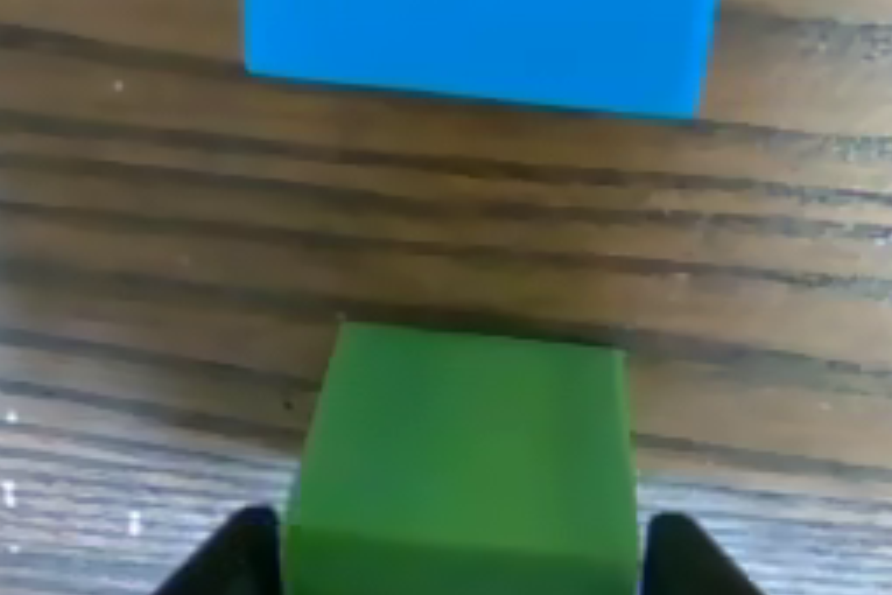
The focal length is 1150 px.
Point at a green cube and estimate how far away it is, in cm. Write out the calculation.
Location: (463, 519)
Edges: (284, 537), (635, 573)
Size in pixels = sqrt((635 - 284)**2 + (573 - 537)**2) = 353 px
True size ~ 2.5 cm
Distance from the camera = focal length * true size / size in pixels = 1150 * 2.5 / 353 = 8.1 cm
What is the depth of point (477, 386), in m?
0.097
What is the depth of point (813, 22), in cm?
9.1
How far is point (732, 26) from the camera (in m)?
0.091
